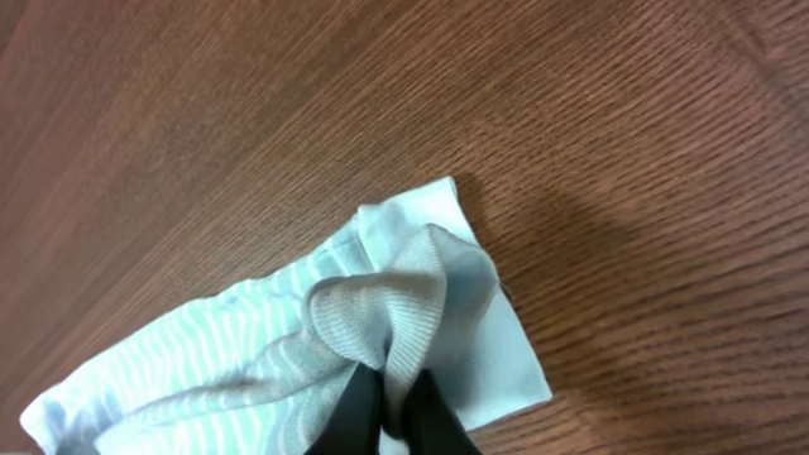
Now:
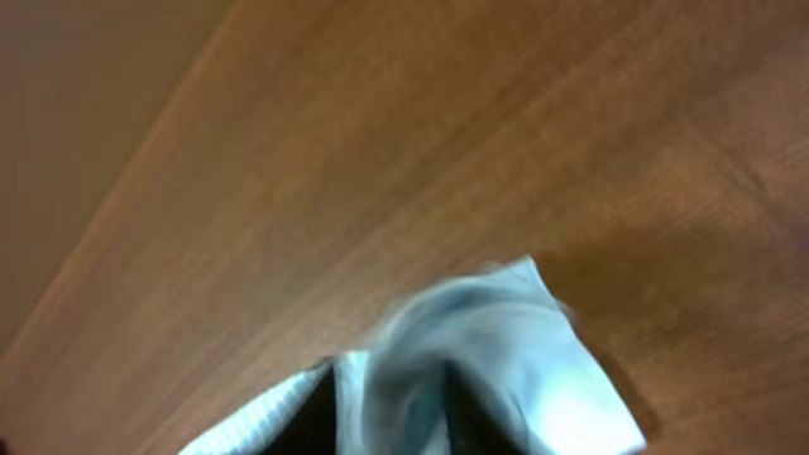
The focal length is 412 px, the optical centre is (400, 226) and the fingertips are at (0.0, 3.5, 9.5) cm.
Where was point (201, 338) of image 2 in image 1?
[101, 244]
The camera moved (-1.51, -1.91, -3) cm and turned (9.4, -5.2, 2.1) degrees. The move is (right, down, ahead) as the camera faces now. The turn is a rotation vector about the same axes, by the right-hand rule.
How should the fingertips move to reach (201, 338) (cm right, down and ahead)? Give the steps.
Match in image 1: (101, 244)
Lens distortion: small
Without the rotation = (101, 244) rotated by (-9.4, 5.2, -2.1) degrees = (151, 320)
Shift in x = 151 − 201 = -50 px
Pixels from centre = 151 − 400 = -249 px
Depth = (focal length × move right − pixels from centre × move ahead) ÷ shift = (412 × (-1.51) − (-249) × (-3)) ÷ (-50) = (-622.12 − 747) ÷ (-50) = -1369.12 ÷ (-50) = 27.4 cm
Right of the camera ≈ -13.4 cm
Down from the camera ≈ 7.5 cm
From the fingertips = (right, down, depth) − fingertips = (-13.4, 7.5, 27.4) − (0.0, 3.5, 9.5) = (-13.4, 4.0, 17.9) cm
Between the fingers? no
